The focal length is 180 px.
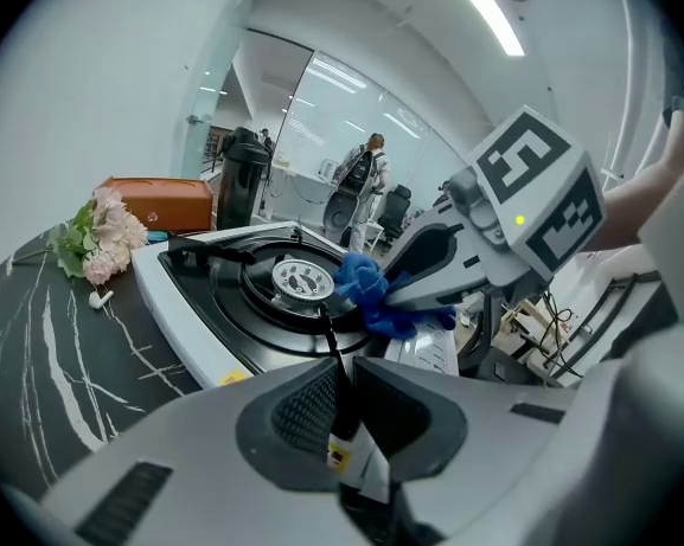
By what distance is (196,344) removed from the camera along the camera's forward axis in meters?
0.090

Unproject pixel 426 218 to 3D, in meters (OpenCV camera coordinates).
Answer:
(0.087, -0.056, 0.171)

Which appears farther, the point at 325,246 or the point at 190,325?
the point at 325,246

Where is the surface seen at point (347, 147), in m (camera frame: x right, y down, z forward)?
(0.088, -1.842, 2.297)

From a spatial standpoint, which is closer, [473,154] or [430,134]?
[473,154]

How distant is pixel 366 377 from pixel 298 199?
96.23 inches

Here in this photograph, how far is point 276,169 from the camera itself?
1.883 metres

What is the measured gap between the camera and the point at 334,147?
225.5 cm

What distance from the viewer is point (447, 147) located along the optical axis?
2478 mm

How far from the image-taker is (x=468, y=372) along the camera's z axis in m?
0.714

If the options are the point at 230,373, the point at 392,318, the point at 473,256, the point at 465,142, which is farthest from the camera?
the point at 465,142

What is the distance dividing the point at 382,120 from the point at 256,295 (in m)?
3.114

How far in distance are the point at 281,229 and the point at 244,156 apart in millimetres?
155

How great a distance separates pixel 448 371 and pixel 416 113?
3378mm

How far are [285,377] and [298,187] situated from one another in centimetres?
239.0

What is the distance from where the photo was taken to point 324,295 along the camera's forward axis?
18.1 centimetres

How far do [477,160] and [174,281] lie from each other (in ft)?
0.832

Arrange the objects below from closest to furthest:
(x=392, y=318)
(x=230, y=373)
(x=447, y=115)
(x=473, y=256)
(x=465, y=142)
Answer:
1. (x=230, y=373)
2. (x=473, y=256)
3. (x=392, y=318)
4. (x=447, y=115)
5. (x=465, y=142)

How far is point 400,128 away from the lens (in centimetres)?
224.4

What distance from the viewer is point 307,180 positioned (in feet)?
6.742

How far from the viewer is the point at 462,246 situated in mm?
126

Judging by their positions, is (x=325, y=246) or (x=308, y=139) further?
(x=308, y=139)

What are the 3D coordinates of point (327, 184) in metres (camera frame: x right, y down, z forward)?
(-0.179, -1.120, 2.106)
